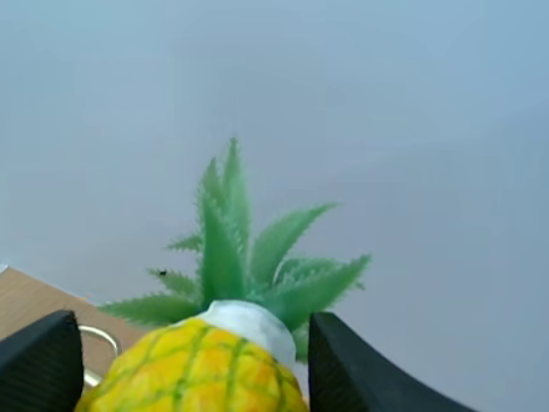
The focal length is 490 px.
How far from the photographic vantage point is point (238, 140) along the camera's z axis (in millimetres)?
370

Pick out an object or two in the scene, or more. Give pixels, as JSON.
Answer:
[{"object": "yellow pineapple", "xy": [197, 410]}]

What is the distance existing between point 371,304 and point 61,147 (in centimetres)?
31.2

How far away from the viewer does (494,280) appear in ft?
1.15

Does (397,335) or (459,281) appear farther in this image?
(397,335)

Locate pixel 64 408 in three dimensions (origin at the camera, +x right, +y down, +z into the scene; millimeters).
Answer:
(-48, 46, 107)

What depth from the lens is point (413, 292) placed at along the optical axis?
0.38m

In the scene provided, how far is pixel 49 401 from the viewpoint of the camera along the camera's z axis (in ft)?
0.33

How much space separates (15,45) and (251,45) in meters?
0.22

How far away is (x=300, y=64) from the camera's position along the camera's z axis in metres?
0.33

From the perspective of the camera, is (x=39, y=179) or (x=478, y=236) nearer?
(x=478, y=236)

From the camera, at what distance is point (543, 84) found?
0.918 ft

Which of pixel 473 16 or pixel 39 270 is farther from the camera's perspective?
pixel 39 270

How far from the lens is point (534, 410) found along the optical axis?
390 millimetres

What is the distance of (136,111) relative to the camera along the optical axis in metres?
0.39

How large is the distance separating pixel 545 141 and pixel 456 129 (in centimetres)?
5.1

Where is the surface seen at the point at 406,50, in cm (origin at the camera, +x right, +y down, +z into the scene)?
(8.0, -9.5, 29.7)

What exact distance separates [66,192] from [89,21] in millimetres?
176
